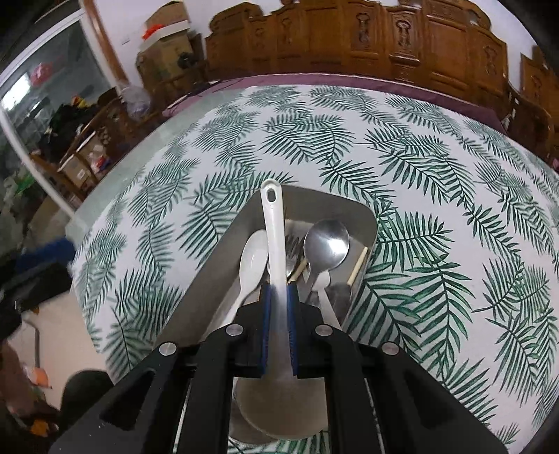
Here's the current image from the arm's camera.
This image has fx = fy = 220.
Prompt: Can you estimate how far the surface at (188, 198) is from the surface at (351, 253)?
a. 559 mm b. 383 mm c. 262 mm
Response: c

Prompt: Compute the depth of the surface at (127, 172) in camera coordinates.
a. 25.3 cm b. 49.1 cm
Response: b

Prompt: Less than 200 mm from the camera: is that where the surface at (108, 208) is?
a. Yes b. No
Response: b

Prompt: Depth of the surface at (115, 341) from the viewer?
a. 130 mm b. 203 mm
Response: b

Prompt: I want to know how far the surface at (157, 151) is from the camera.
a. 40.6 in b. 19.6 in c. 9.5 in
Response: b

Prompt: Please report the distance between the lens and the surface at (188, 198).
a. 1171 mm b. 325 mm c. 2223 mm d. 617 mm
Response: b

